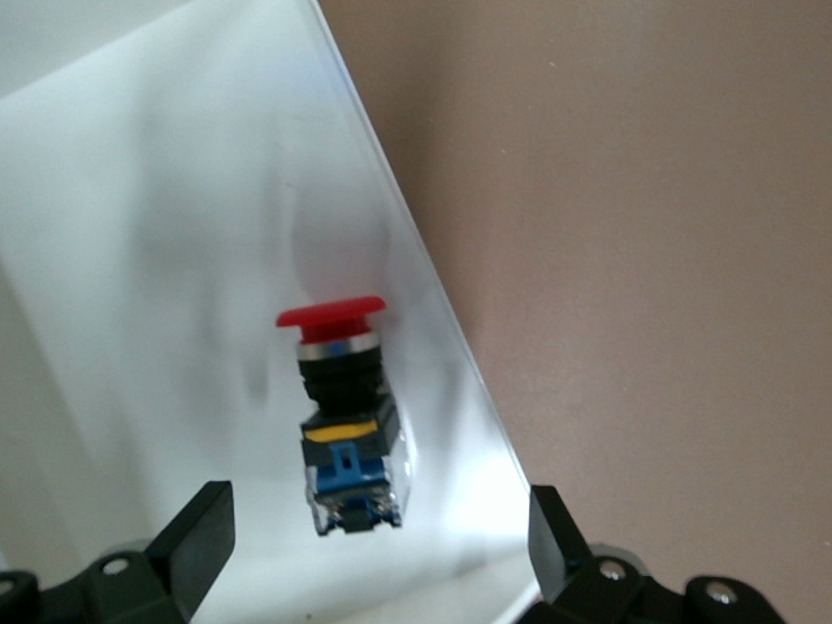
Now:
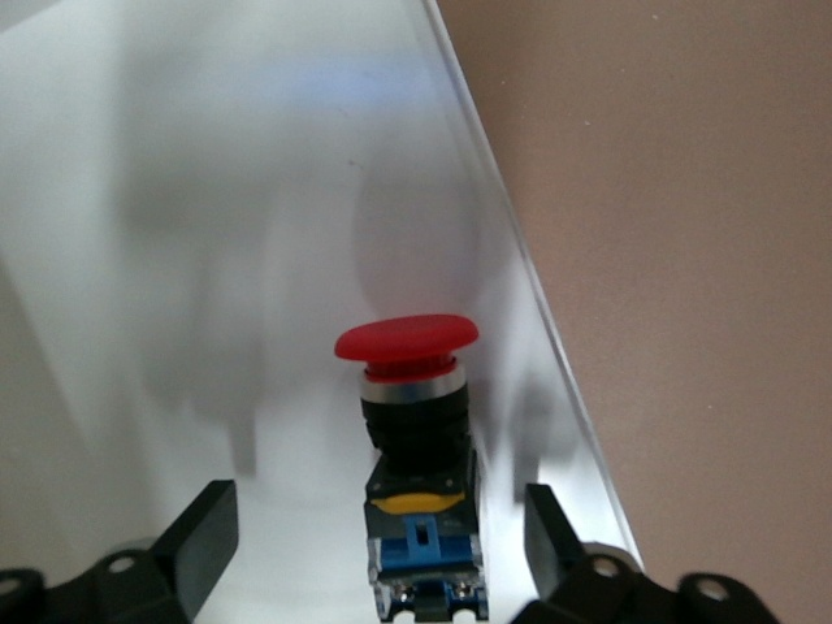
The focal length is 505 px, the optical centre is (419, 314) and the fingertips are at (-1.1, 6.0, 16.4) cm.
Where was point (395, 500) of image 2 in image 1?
[322, 431]
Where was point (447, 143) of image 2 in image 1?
[361, 169]
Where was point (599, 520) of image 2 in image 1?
[499, 461]
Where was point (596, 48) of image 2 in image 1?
[506, 90]
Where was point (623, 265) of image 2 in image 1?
[539, 268]
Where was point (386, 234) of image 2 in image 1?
[317, 238]
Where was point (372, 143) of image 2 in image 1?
[303, 169]
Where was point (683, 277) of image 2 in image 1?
[593, 276]
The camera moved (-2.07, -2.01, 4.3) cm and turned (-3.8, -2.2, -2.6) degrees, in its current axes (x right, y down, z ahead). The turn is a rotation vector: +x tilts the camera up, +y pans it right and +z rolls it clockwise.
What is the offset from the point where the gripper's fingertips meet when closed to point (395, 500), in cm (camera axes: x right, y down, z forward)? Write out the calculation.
In image 1: (322, 431)
Lens distortion: small
With the camera's turn undone = (322, 431) rotated by (3.8, 2.2, 2.6) degrees = (339, 392)
Shift in y = 392 - 500 = -108 px
Pixels from centre = 392 - 314 = 78 px
Depth = (focal length * move down - pixels from centre * move ahead) / shift = (505 * (-2.01) - 78 * 4.3) / (-108) = (-1015.05 - 335.4) / (-108) = -1350.45 / (-108) = 12.5 cm
Right of the camera = (x - centre x) * depth / focal length = (395 - 419) * 12.5 / 505 = -0.6 cm
Down from the camera = (y - centre y) * depth / focal length = (500 - 314) * 12.5 / 505 = 4.6 cm
From the fingertips = (right, down, depth) - fingertips = (-0.6, 4.6, 12.5) - (-1.1, 6.0, 16.4) = (0.5, -1.4, -3.9) cm
Between the fingers? maybe
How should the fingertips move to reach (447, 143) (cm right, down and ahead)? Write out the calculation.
In image 1: (361, 169)
Lens distortion: small
With the camera's turn undone = (361, 169) rotated by (3.8, 2.2, 2.6) degrees = (387, 130)
Shift in x = 387 - 447 = -60 px
Pixels from centre = 387 - 419 = -32 px
Depth = (focal length * move right - pixels from centre * move ahead) / shift = (505 * (-2.07) - (-32) * 4.3) / (-60) = (-1045.35 - (-137.6)) / (-60) = -907.75 / (-60) = 15.1 cm
Right of the camera = (x - centre x) * depth / focal length = (447 - 419) * 15.1 / 505 = 0.8 cm
Down from the camera = (y - centre y) * depth / focal length = (143 - 314) * 15.1 / 505 = -5.1 cm
From the fingertips = (right, down, depth) - fingertips = (0.8, -5.1, 15.1) - (-1.1, 6.0, 16.4) = (1.9, -11.1, -1.3) cm
Between the fingers? no
